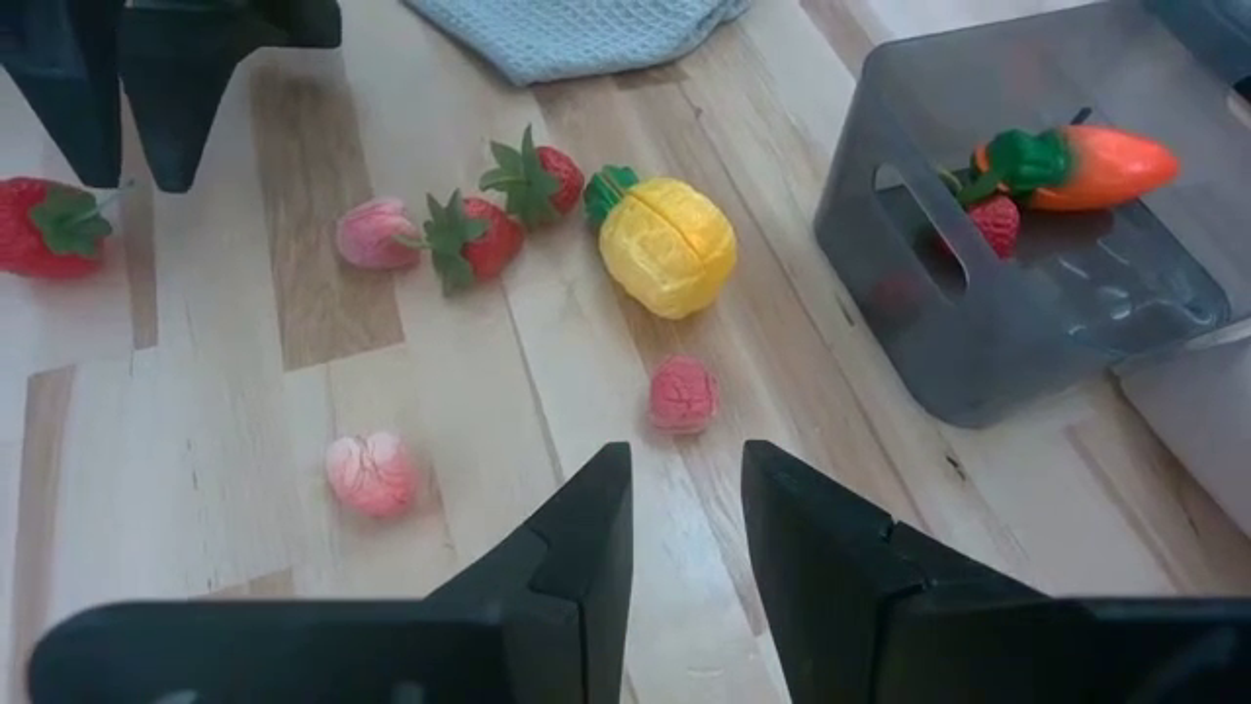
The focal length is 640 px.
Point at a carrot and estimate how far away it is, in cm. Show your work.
Position in the image: (1083, 167)
Endpoints: (974, 168), (1177, 168)
Span in pixels = 1177 - 974 = 203 px
Physical span ≈ 9.6 cm
Distance from the camera = focal length × physical span / span in pixels = 640 × 9.6 / 203 = 30.3 cm
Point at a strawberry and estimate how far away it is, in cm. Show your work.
Position in the image: (53, 227)
Endpoints: (55, 182), (55, 278)
Span in pixels = 278 - 182 = 96 px
Physical span ≈ 3.6 cm
Distance from the camera = focal length × physical span / span in pixels = 640 × 3.6 / 96 = 24.0 cm
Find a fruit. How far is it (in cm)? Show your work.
Position in the image: (667, 233)
Endpoints: (618, 282), (694, 189)
Span in pixels = √((694 - 618)² + (282 - 189)²) = 120 px
Physical span ≈ 4.6 cm
Distance from the camera = focal length × physical span / span in pixels = 640 × 4.6 / 120 = 24.5 cm
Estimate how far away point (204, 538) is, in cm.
21.3
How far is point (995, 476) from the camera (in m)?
0.248
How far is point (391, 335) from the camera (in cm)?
25.4
